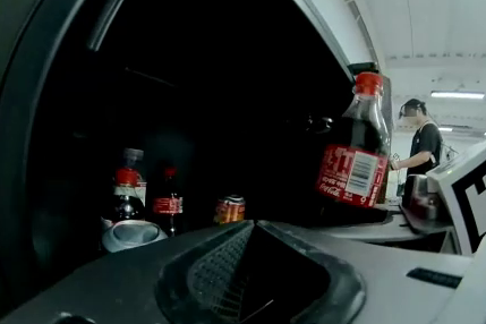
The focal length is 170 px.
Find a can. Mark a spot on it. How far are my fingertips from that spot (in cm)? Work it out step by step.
Where the fingertips would meet: at (260, 218), depth ~ 11.0 cm
Can: at (229, 210), depth ~ 32.4 cm
Forward = object depth - fingertip depth = 32.4 - 11.0 = 21.4 cm
Right of the fingertips ~ -4.7 cm
Down from the fingertips ~ 8.7 cm
Distance = sqrt(forward**2 + right**2 + down**2) = sqrt(21.4**2 + (-4.7)**2 + 8.7**2) = 23.6 cm
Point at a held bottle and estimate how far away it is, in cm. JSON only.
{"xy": [358, 152], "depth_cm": 12.0}
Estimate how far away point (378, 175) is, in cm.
11.5
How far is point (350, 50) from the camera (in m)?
1.464
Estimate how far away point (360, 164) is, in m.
0.117
